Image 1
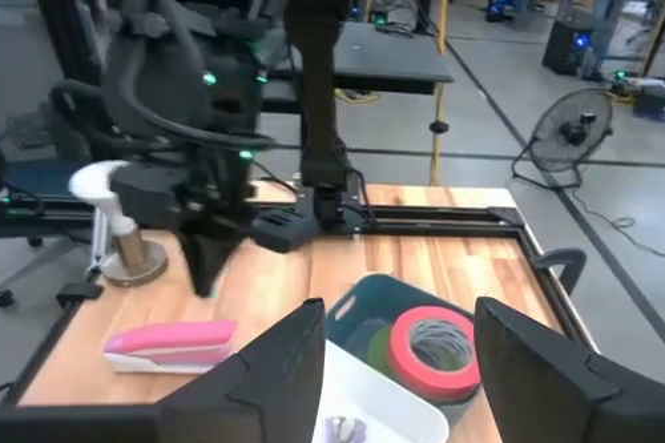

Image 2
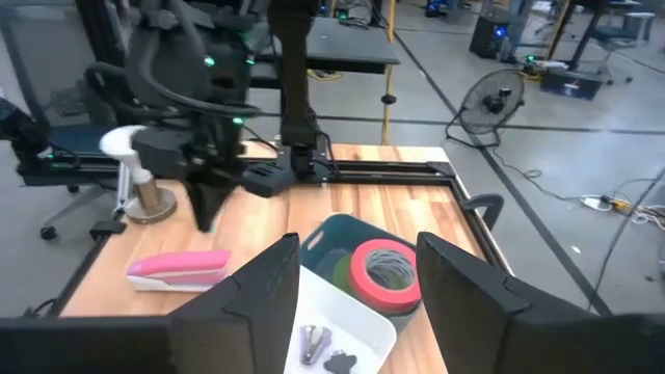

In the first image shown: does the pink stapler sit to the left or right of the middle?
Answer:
Left.
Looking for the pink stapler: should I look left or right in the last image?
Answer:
Left.
